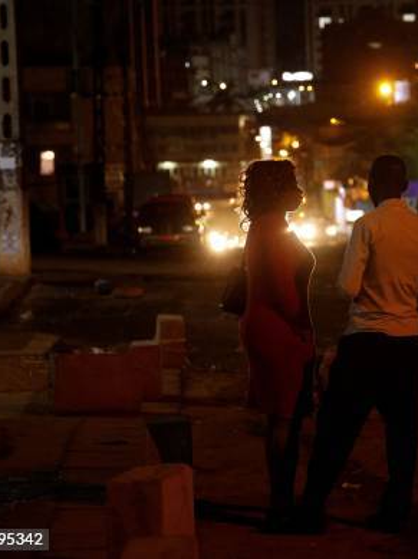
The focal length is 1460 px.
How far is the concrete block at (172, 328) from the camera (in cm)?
1343.0
